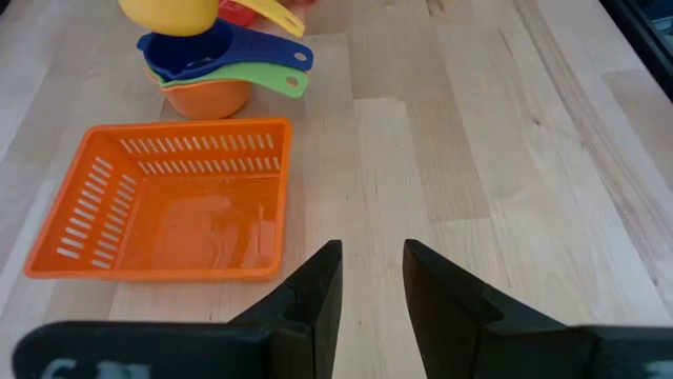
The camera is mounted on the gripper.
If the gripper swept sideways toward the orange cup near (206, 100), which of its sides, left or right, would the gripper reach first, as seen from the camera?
Right.

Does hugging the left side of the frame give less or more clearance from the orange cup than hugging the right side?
Less.

